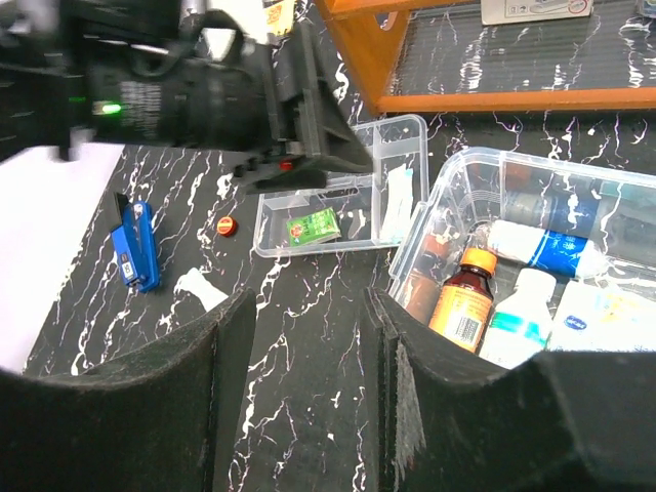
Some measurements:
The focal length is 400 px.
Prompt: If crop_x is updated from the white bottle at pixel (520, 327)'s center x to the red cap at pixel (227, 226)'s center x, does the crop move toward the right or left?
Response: left

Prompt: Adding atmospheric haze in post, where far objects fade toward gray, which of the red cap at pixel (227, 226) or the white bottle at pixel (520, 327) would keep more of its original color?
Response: the white bottle

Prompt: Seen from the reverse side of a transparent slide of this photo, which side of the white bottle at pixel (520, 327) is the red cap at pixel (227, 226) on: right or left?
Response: right

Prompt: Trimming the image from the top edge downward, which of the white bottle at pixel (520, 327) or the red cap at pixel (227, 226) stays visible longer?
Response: the white bottle

